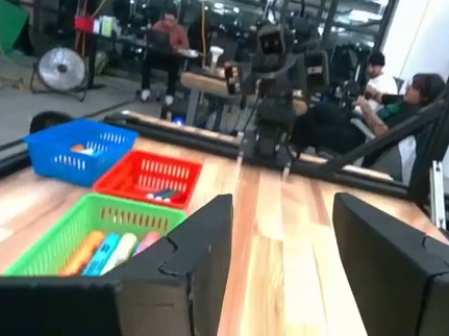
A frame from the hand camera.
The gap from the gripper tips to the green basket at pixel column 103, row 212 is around 323 mm.
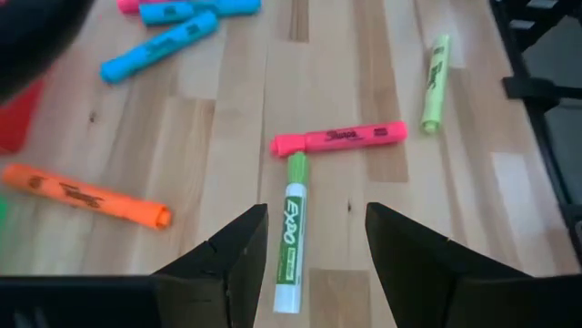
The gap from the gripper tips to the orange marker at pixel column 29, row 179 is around 225 mm.
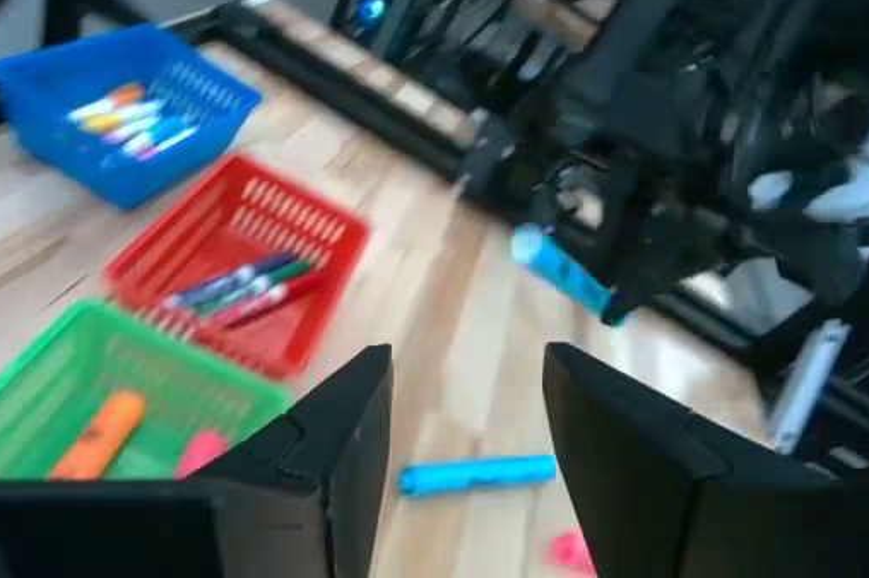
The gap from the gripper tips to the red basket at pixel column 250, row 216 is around 336 mm.
